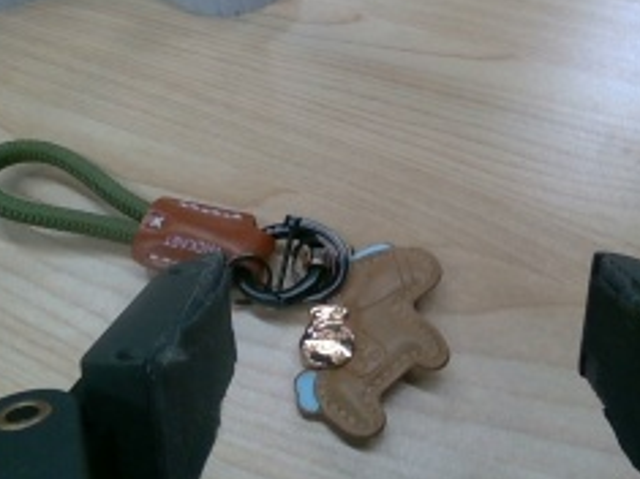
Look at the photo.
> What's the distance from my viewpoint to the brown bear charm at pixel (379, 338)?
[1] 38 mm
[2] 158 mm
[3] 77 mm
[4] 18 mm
[2] 158 mm
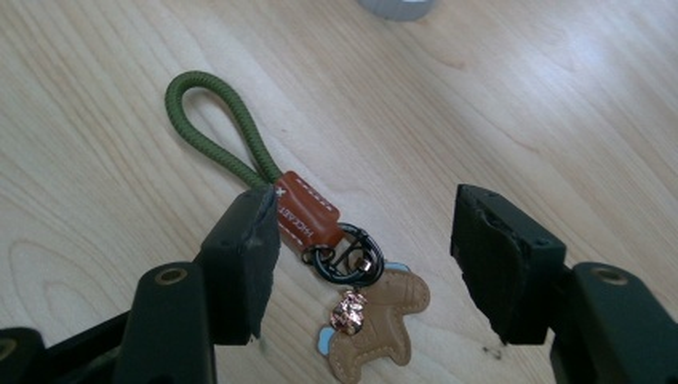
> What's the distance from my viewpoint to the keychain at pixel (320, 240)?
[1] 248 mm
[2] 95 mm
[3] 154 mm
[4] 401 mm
[3] 154 mm
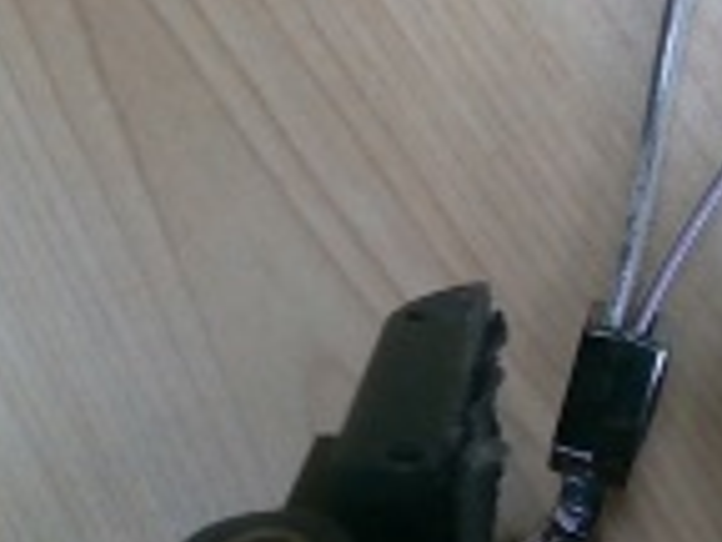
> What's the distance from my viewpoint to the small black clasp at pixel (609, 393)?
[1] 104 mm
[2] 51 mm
[1] 104 mm
